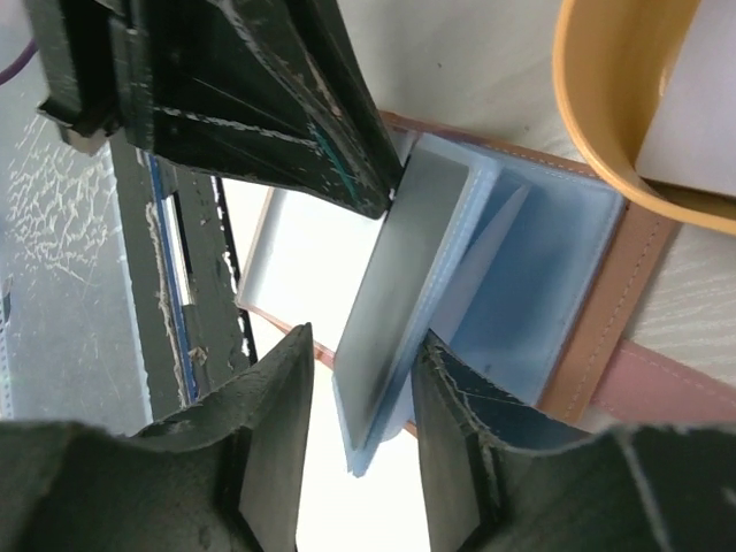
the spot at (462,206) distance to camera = 123 millimetres
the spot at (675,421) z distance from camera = 128 millimetres
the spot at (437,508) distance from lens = 94 millimetres
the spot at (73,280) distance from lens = 416 millimetres
